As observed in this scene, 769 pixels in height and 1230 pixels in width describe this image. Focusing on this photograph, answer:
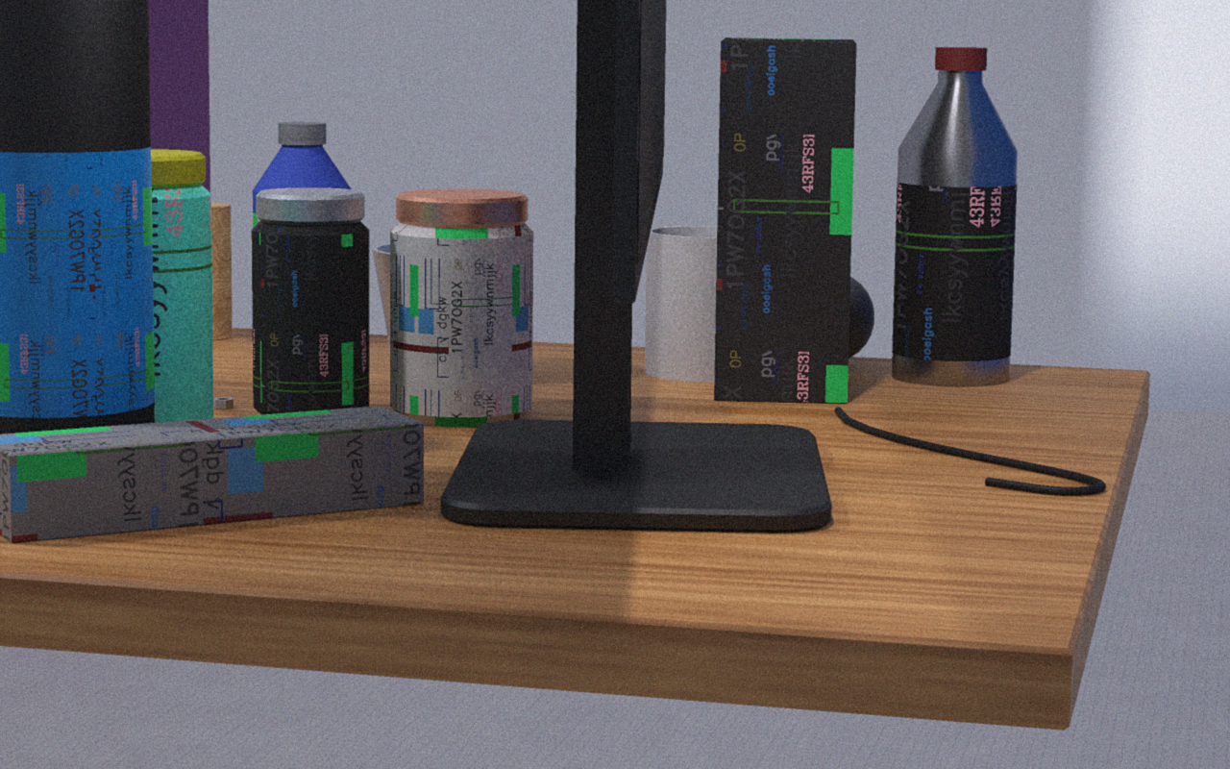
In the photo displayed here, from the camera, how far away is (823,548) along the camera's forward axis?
106.9 cm

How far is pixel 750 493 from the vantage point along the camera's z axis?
1.131 m

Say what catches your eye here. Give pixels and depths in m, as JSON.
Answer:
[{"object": "monitor", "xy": [656, 455], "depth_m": 1.219}, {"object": "jar", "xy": [461, 307], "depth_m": 1.332}]

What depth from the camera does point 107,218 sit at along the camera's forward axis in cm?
112.3

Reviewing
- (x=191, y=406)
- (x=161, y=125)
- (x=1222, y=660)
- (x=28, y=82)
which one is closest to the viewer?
(x=28, y=82)

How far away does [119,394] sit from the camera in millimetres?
1138

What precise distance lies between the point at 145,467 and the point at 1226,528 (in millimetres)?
3658

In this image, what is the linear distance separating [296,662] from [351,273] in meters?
0.392

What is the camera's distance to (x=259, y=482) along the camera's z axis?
1.108 metres

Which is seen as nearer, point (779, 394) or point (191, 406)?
point (191, 406)

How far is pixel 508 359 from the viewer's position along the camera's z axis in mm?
1346

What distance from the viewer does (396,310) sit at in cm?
135.2

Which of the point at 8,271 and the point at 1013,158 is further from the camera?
the point at 1013,158

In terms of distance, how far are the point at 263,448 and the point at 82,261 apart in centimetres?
11.4

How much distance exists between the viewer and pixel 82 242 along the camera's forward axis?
1117 millimetres

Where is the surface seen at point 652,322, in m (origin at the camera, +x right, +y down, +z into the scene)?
(0.022, -0.037, 1.522)

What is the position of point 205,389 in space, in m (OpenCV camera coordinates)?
(-0.200, 0.003, 1.259)

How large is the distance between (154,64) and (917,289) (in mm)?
3206
